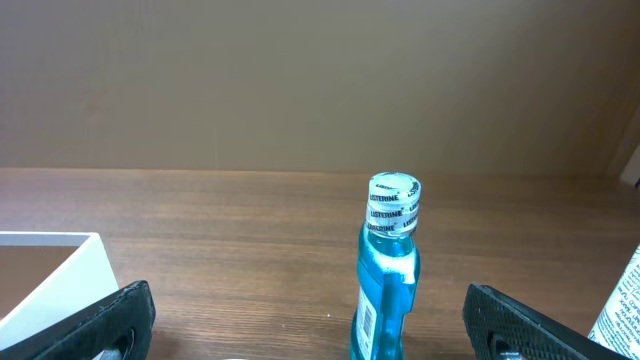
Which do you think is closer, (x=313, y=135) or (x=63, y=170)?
(x=313, y=135)

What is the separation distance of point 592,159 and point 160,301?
748 millimetres

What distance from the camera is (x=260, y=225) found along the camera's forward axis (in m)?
0.465

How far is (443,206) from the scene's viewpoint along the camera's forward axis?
0.515 m

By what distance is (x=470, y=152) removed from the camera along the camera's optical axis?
0.605 meters

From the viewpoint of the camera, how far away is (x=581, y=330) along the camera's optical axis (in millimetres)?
305

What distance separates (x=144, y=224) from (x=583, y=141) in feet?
2.489

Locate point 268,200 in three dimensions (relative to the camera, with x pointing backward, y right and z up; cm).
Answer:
(-53.2, -7.9, -3.5)

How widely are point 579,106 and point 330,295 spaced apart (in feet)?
1.808

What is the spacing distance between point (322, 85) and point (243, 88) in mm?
139

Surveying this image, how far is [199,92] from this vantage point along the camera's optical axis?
576 mm

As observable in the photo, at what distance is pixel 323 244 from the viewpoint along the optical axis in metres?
0.426

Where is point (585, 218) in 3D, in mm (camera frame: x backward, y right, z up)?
(-482, 403, -59)

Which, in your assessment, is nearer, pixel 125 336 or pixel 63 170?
pixel 125 336

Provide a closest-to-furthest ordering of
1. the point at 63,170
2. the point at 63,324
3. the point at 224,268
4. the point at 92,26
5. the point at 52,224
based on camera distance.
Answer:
the point at 63,324
the point at 224,268
the point at 52,224
the point at 92,26
the point at 63,170

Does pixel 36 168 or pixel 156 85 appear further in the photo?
pixel 36 168

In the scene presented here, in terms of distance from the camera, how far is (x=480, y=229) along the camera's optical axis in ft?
1.499

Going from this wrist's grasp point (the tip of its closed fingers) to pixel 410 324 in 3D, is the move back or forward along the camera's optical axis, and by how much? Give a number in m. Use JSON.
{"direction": "forward", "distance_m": 0.216}

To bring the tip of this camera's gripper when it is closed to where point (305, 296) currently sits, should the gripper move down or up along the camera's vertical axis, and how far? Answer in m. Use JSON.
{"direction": "down", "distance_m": 0.090}

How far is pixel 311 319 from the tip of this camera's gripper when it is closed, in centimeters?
24.5

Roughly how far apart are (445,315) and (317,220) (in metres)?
0.216

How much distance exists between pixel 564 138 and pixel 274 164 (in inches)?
21.16

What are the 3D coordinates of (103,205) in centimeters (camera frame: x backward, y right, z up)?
(-51.7, -34.3, -4.3)

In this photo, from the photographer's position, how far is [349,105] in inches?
22.64

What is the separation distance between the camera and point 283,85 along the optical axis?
1.852 feet

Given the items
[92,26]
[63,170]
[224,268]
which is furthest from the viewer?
[63,170]

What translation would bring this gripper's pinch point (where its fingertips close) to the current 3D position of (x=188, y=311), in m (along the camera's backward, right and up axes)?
(-0.232, -0.130, -0.099)
